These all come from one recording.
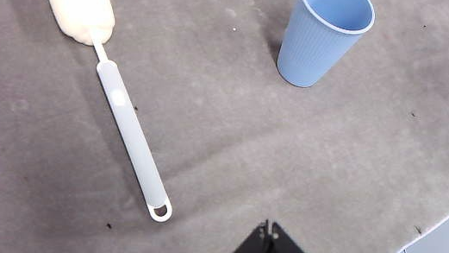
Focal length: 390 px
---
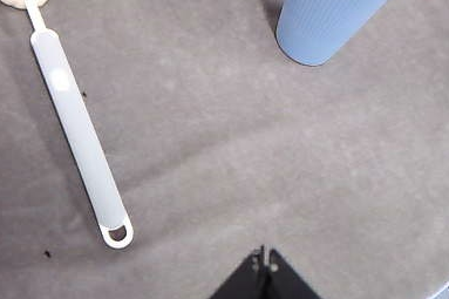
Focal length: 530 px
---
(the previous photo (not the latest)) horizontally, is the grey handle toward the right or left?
Left.

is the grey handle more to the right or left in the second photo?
Left.

